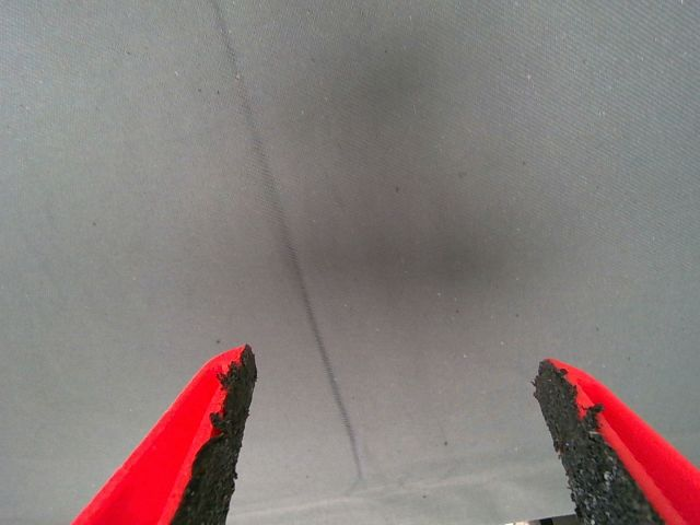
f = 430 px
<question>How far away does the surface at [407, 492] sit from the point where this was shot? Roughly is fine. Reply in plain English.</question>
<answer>Relative to the camera, the surface at [407, 492] sits at a depth of 25 cm.</answer>
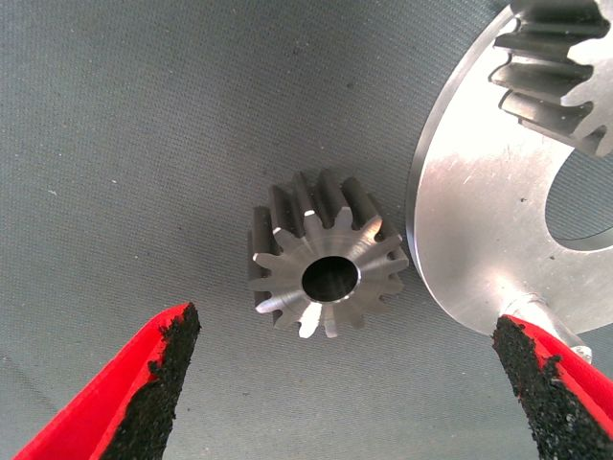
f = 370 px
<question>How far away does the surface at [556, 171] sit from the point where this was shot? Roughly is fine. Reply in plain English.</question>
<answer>Relative to the camera, the surface at [556, 171] sits at a depth of 11 cm.</answer>
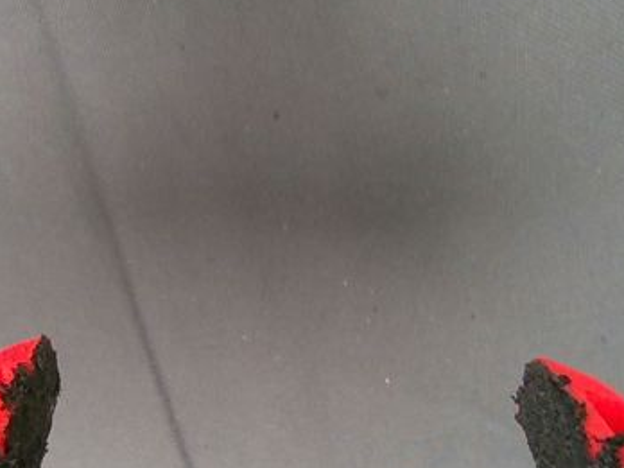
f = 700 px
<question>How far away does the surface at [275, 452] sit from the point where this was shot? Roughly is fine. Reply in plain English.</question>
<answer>Relative to the camera, the surface at [275, 452] sits at a depth of 22 cm.</answer>
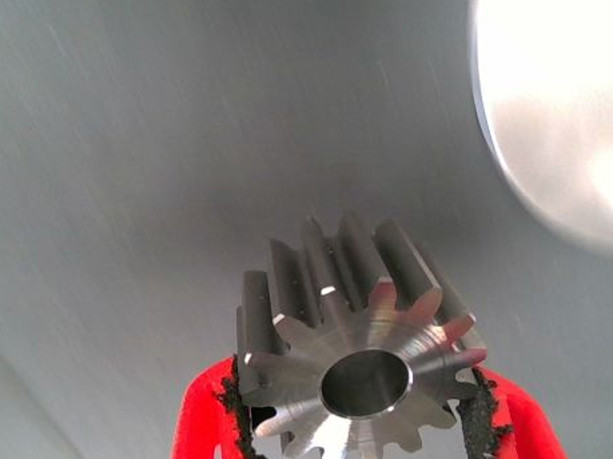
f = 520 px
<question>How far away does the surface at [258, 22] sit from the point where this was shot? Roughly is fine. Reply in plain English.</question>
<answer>Relative to the camera, the surface at [258, 22] sits at a depth of 12 cm.</answer>
